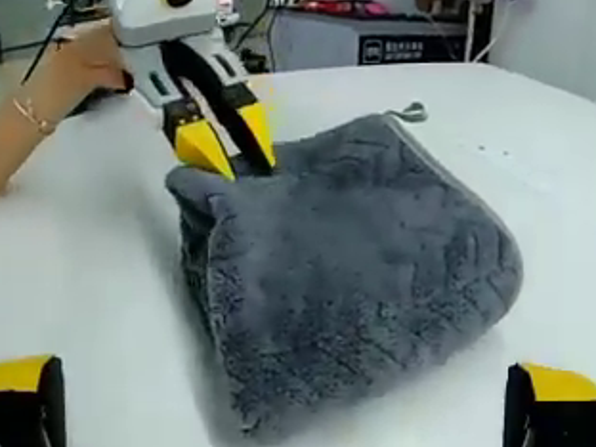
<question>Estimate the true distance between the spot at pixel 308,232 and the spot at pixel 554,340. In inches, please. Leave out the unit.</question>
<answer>7.3</answer>
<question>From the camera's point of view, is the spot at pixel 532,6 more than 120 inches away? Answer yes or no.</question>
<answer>No</answer>
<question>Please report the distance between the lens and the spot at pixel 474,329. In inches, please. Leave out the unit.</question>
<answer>7.7</answer>
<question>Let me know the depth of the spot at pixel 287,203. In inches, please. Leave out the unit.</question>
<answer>9.0</answer>
